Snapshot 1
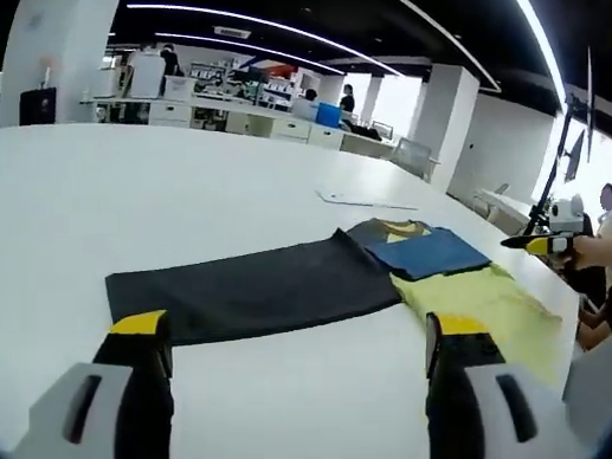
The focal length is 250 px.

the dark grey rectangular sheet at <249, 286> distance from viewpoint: 0.24 m
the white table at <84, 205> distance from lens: 0.26 m
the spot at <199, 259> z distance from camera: 0.26 m
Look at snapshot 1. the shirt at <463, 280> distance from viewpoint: 0.35 m
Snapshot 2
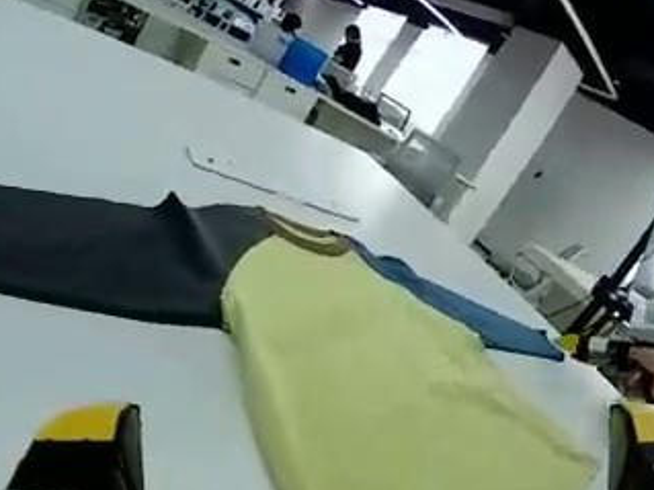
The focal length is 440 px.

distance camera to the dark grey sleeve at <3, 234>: 0.22 m
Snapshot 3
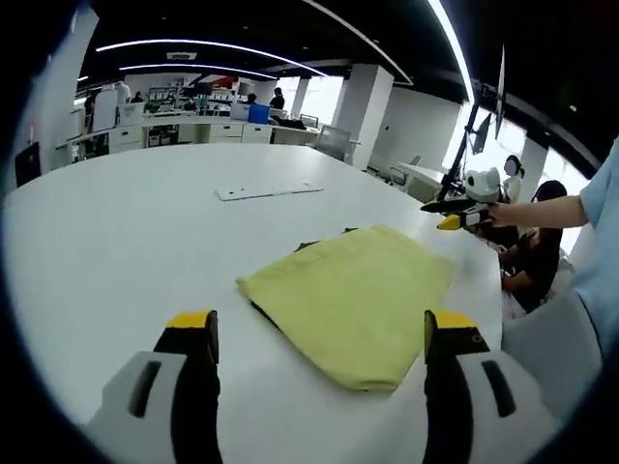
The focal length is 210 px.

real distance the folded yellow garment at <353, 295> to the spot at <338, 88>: 5.93 m
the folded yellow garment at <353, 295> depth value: 0.25 m
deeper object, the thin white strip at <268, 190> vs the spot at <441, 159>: the spot at <441, 159>
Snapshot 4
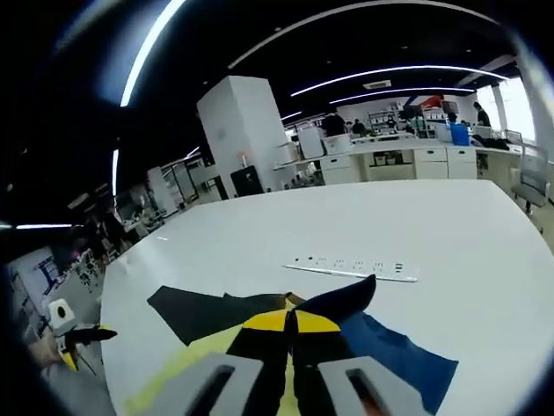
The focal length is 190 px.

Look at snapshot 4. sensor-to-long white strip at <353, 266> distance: 0.34 m
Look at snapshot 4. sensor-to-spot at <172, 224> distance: 1.35 m
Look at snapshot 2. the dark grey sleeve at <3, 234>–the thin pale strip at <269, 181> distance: 0.42 m
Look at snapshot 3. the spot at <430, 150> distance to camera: 4.03 m
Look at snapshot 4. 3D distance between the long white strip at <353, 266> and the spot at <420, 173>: 1.90 m
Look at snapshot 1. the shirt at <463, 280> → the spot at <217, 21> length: 6.29 m
